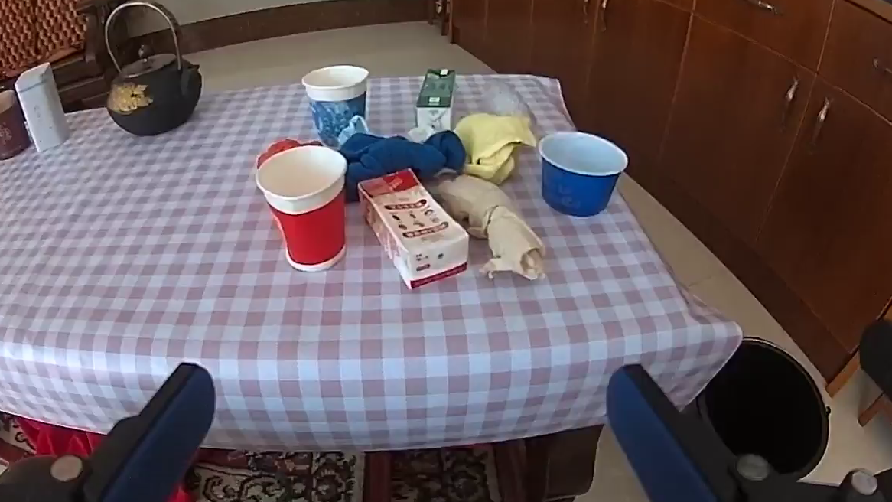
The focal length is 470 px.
Looking at the gripper camera image, is the red paper cup at (302, 179) narrower than 8 cm? -> Yes.
To reach the blue bowl at (578, 186), which way would the red paper cup at (302, 179) need to slide across the image, right or left? -> Right.
